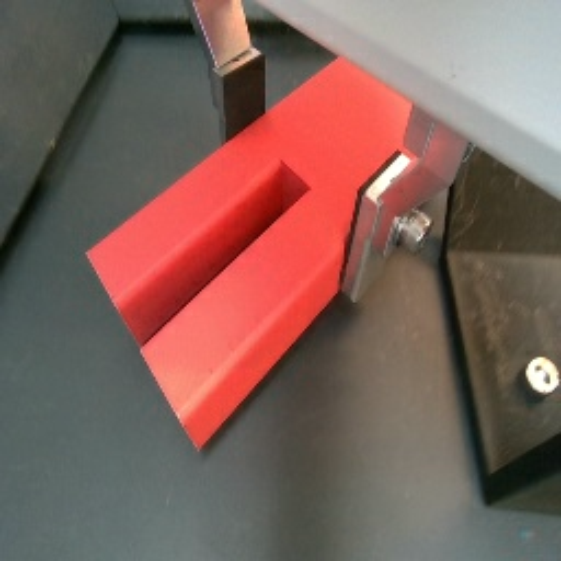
**For this photo, is the spot at pixel <242, 250> or the spot at pixel <459, 362> closer to the camera? Reply in plain English.**
In the depth comparison of the spot at pixel <242, 250> and the spot at pixel <459, 362>, the closer one is the spot at pixel <459, 362>.

**For this photo, is the spot at pixel <264, 130> or the spot at pixel <296, 259> closer to the camera? Reply in plain English.**
In the depth comparison of the spot at pixel <264, 130> and the spot at pixel <296, 259>, the closer one is the spot at pixel <296, 259>.

**Distance of the spot at pixel <163, 239> relative to the spot at pixel <296, 259>? [centimetres] Reply in plain English.**
Going straight from the spot at pixel <296, 259> to the spot at pixel <163, 239> covers 5.2 cm.

**At what distance from the camera does the spot at pixel <476, 459> appear? [centimetres] Reply in plain English.**
The spot at pixel <476, 459> sits 12.0 cm from the camera.

**Between the spot at pixel <242, 250> and the spot at pixel <264, 130>, what's the distance? [centimetres] Reply in plain English.**
As the crow flies, the spot at pixel <242, 250> to the spot at pixel <264, 130> is 4.3 cm.

